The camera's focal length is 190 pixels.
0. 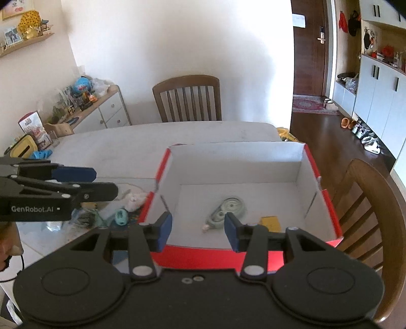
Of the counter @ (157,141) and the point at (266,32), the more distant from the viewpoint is the point at (266,32).
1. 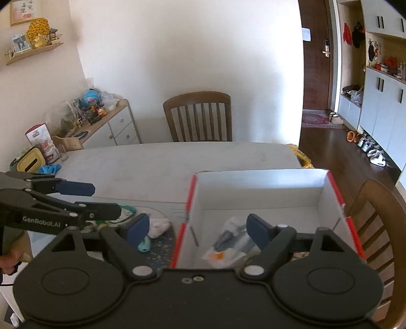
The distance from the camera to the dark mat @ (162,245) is 0.377 m.
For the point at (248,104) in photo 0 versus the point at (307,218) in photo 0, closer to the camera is the point at (307,218) in photo 0.
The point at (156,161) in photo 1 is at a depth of 0.635 m.
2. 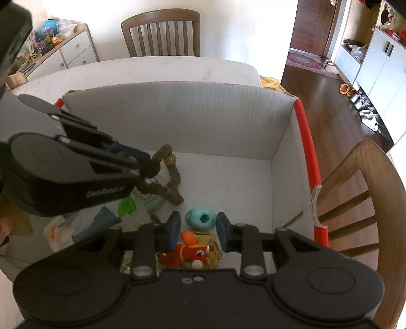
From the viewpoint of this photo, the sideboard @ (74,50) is 0.789 m away.
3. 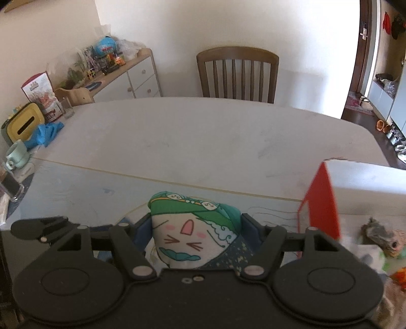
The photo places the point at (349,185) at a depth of 0.186 m.
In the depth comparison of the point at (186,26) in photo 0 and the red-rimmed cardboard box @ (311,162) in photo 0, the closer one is the red-rimmed cardboard box @ (311,162) in photo 0.
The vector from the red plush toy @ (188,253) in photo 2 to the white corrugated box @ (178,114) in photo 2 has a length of 0.140 m.
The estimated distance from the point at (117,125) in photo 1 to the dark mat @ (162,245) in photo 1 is 1.073 m.
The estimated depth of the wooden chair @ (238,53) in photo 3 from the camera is 0.858 m.
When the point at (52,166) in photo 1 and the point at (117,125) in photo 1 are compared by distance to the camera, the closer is the point at (52,166) in photo 1.
